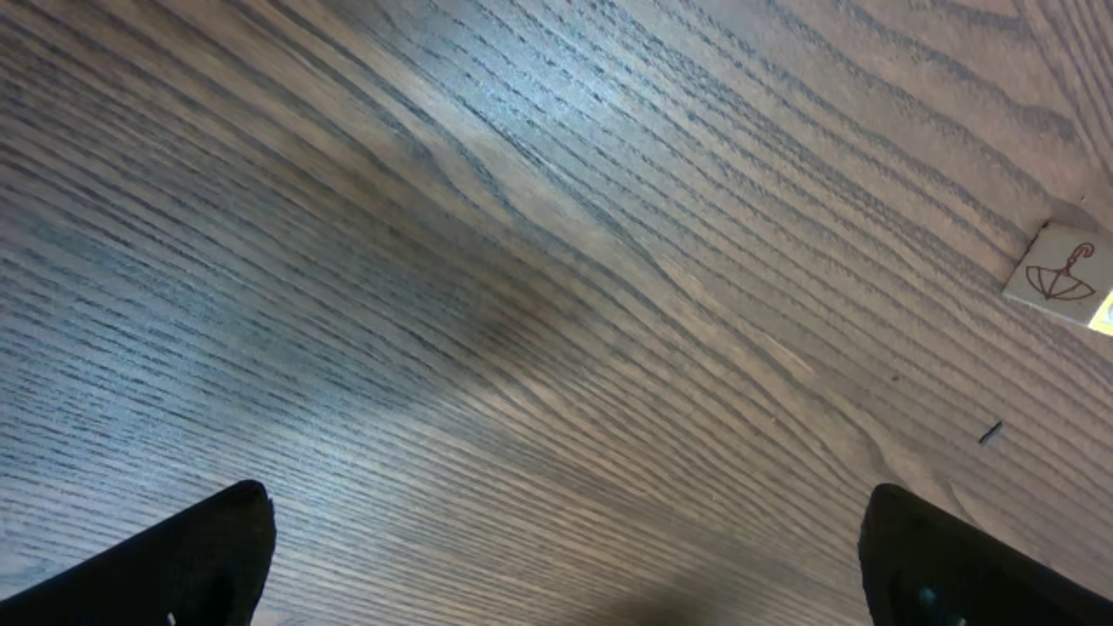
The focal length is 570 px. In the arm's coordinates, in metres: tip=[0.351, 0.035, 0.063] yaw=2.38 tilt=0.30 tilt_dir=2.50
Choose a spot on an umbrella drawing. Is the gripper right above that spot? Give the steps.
Umbrella drawing: at (1056, 286)
Going straight down, the gripper lands at: (479, 330)
Gap right in the image ≈ 0.206 m
Gap up in the image ≈ -0.003 m
Image right, in the arm's axes = (cos(yaw), sin(yaw)) = (cos(2.38), sin(2.38)) = (-0.724, 0.690)
Image up, in the arm's axes = (-sin(yaw), cos(yaw)) = (-0.690, -0.724)
Move = gap right * image right + gap up * image up = 0.206 * (-0.724, 0.690) + (-0.003) * (-0.690, -0.724) = (-0.147, 0.144) m
New position = tip + move = (0.351, 0.035) + (-0.147, 0.144) = (0.204, 0.179) m
Distance to move = sqrt((-0.147)^2 + 0.144^2) = 0.206 m
Lined up (within 0.02 m)? 0.206 >= 0.02, so no
